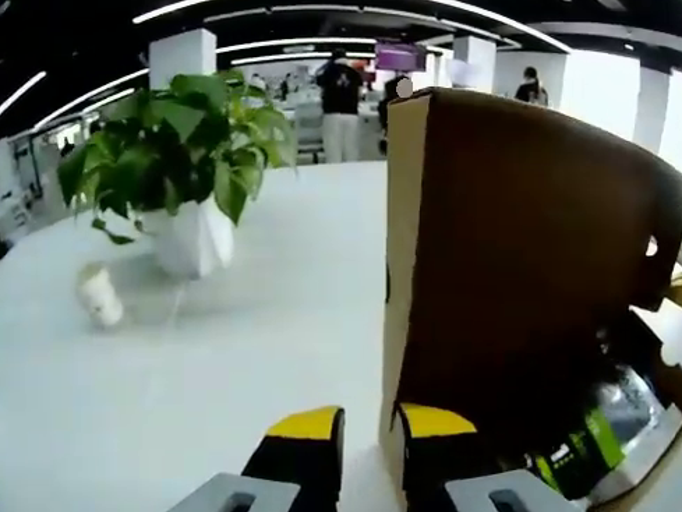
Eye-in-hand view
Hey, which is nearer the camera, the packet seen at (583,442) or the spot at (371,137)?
packet seen at (583,442)
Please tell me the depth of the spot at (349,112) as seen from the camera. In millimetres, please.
2526
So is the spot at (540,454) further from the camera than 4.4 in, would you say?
yes
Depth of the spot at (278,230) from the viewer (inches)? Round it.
22
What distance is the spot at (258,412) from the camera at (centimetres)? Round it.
24
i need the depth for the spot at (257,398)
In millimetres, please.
256
